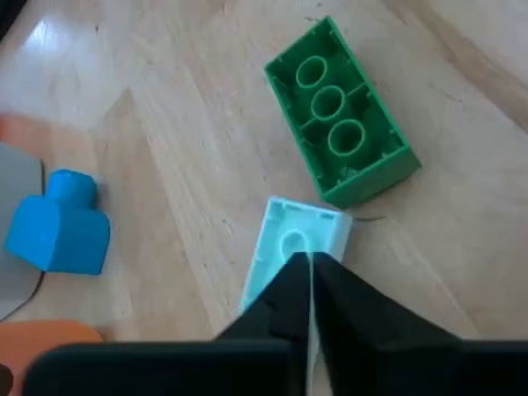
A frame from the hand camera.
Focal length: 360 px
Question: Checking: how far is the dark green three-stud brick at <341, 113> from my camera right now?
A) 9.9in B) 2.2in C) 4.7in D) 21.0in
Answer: C

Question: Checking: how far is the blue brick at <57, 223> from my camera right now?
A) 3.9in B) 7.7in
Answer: B

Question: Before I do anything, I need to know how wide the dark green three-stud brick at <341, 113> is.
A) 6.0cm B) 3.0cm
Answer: B

